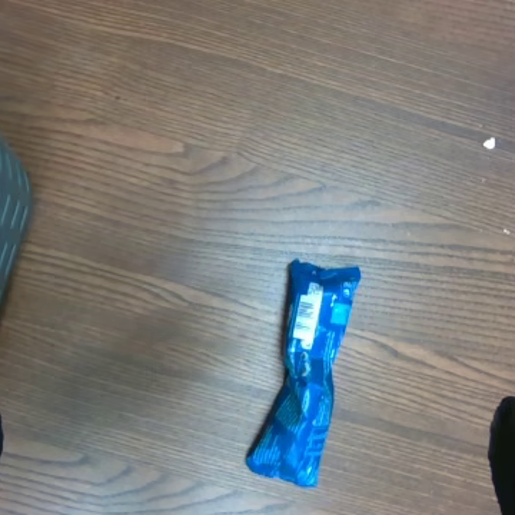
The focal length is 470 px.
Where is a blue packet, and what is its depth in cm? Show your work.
Location: (286, 452)
Edges: (280, 477), (325, 270)
Size in pixels = √((325 − 280)² + (477 − 270)²) = 212 px
Real size ≈ 17.8 cm
Depth = focal length × real size ÷ size in pixels = 470 × 17.8 ÷ 212 = 39.5 cm
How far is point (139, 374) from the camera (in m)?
0.404
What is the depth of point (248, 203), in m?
0.419
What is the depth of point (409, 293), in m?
0.426
